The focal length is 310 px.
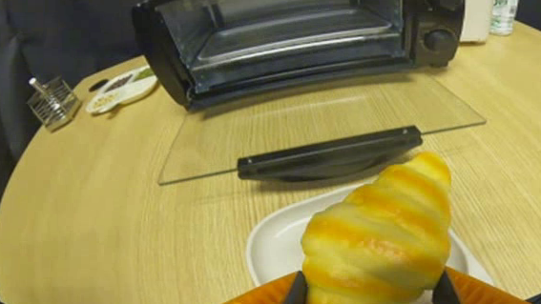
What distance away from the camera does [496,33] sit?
1.465 ft

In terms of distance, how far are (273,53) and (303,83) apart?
6.3cm

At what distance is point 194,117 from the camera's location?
0.43 meters

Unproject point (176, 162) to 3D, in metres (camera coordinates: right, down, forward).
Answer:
(-0.117, 0.013, 0.371)

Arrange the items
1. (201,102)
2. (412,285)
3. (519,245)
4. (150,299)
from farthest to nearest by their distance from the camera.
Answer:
1. (201,102)
2. (150,299)
3. (519,245)
4. (412,285)

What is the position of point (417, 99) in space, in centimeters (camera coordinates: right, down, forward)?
(17.1, -7.5, 33.8)

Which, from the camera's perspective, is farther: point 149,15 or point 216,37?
point 216,37

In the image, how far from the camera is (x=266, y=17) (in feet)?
1.75

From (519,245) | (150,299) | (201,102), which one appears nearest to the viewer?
(519,245)

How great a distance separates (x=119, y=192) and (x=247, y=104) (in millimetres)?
215

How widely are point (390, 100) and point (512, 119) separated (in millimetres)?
151

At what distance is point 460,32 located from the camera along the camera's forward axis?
1.039 ft

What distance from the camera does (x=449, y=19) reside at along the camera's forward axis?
1.001 ft

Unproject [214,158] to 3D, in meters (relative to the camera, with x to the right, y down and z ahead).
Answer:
(-0.065, 0.008, 0.354)

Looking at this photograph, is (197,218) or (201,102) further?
(201,102)

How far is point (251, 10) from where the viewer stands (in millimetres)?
537

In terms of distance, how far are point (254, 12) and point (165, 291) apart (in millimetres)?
526

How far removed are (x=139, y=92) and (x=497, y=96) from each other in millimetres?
580

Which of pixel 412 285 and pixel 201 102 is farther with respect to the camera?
pixel 201 102

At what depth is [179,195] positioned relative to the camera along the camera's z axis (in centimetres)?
33.0

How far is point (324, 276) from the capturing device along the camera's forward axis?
0.12 meters

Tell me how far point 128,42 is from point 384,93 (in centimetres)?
98.5

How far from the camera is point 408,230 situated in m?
0.12
